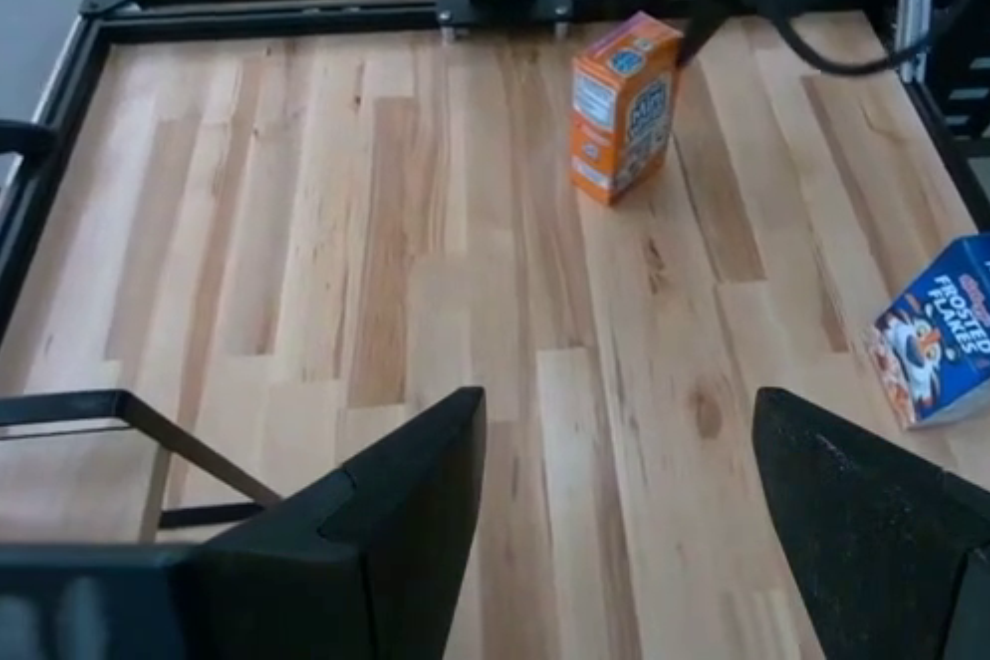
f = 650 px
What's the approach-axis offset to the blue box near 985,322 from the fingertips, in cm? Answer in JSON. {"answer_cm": 22.6}
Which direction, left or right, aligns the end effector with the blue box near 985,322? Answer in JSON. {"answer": "right"}
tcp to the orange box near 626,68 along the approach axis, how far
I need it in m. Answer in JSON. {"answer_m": 0.345}
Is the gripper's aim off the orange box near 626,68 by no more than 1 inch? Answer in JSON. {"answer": false}
